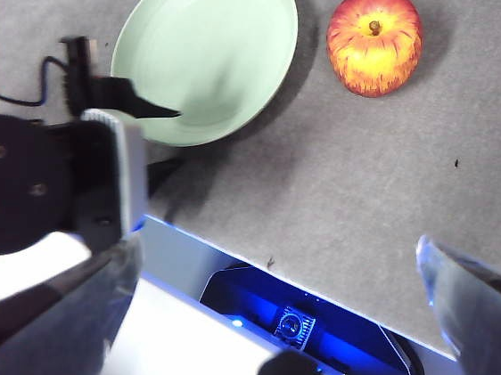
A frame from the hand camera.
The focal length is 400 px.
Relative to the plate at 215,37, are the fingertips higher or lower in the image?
lower

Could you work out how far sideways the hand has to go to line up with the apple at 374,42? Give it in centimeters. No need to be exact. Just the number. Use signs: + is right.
+6

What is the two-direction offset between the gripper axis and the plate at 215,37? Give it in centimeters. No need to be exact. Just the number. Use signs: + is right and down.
-7, -5

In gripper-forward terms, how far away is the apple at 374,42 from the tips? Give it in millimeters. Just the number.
174

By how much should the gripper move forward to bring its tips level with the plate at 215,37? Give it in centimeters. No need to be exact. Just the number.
32

